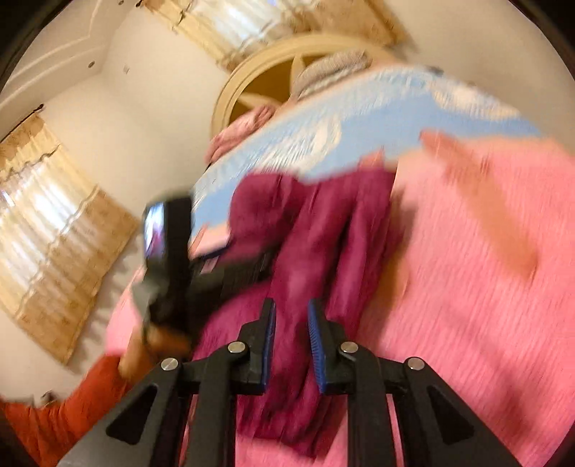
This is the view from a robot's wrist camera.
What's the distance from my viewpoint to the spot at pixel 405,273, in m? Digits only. 0.17
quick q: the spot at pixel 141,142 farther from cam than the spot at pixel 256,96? yep
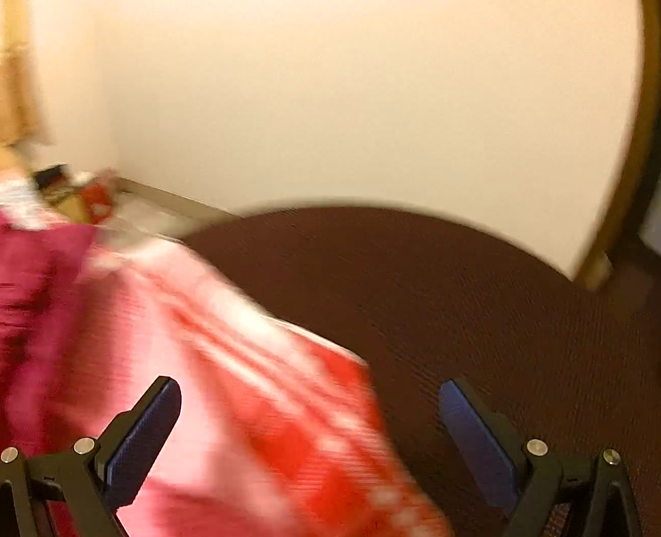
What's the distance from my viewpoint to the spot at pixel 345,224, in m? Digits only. 0.32
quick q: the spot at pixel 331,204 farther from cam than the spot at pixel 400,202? nope
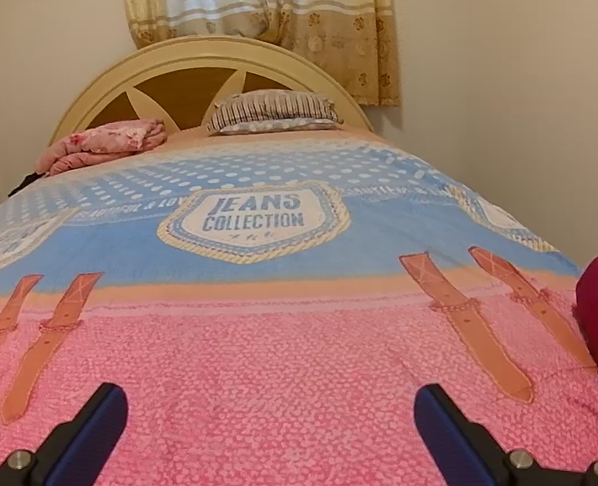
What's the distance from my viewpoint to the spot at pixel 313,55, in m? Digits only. 1.70
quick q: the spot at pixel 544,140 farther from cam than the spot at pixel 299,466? yep
